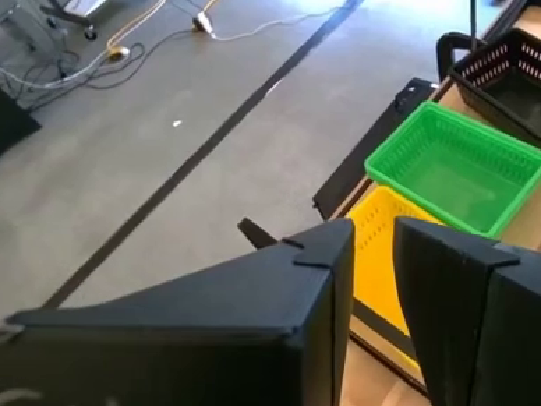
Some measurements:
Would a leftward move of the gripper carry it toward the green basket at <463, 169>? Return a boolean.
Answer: False
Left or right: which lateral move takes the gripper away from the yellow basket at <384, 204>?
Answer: Left
